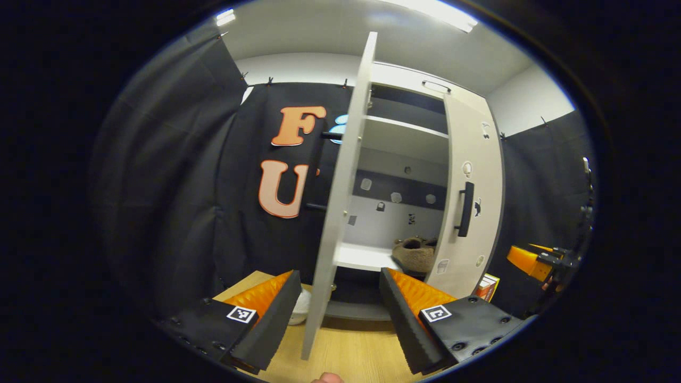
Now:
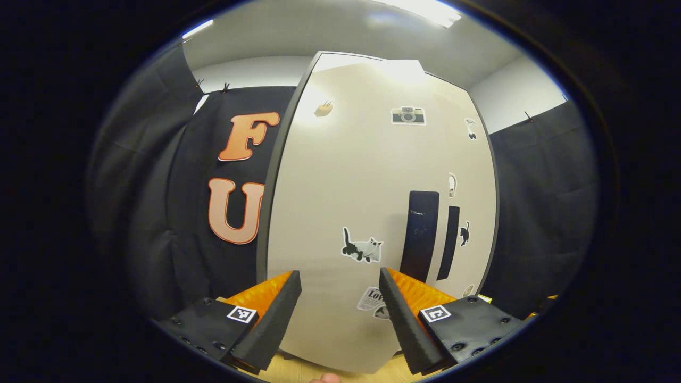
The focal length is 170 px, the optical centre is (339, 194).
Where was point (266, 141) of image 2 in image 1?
[315, 131]
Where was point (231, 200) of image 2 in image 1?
[283, 179]
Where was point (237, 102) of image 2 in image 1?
[283, 95]
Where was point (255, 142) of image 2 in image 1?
[305, 131]
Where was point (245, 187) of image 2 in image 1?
[297, 168]
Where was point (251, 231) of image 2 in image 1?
[298, 206]
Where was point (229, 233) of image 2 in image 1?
[278, 208]
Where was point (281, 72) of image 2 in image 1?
[320, 69]
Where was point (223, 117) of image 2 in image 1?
[271, 107]
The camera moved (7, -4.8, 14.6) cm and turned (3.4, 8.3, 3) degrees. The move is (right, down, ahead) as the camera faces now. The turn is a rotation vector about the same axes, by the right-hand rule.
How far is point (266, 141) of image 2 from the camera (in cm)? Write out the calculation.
Match in image 1: (315, 131)
Lens distortion: too large to triangulate
Depth ~ 72.0 cm
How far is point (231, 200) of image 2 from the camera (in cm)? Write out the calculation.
Match in image 1: (283, 179)
Lens distortion: too large to triangulate
Depth ~ 65.5 cm
